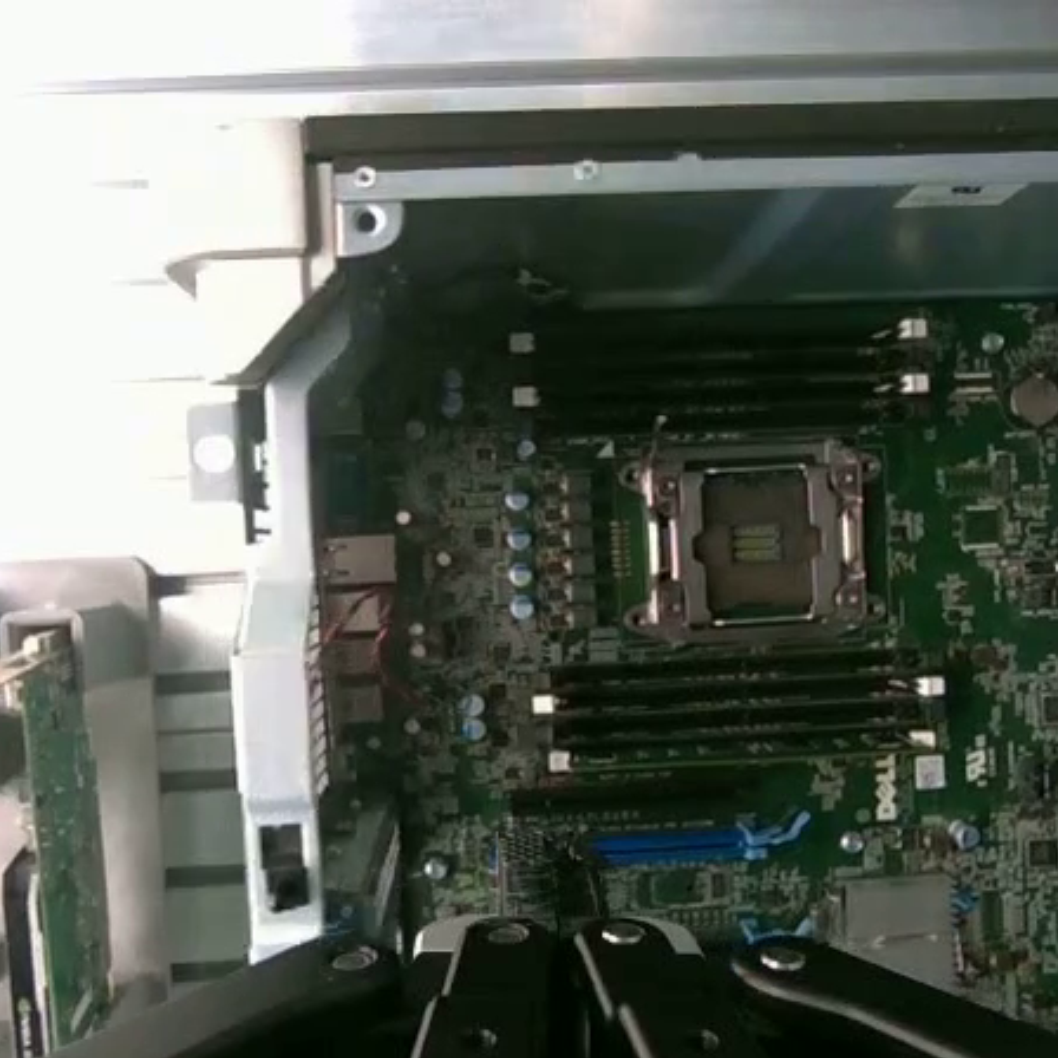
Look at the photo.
Measure the width of the processor socket from the image. (in centimetres) Answer in a sentence.
In reality, the processor socket is 8.4 cm wide.
